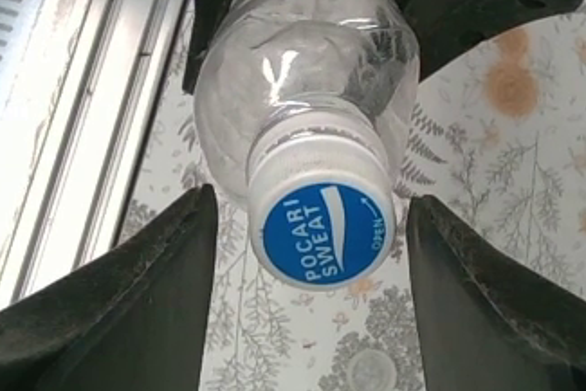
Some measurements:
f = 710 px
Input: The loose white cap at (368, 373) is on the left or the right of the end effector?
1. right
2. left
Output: 1
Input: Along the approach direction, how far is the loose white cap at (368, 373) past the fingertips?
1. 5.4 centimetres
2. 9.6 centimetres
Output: 2
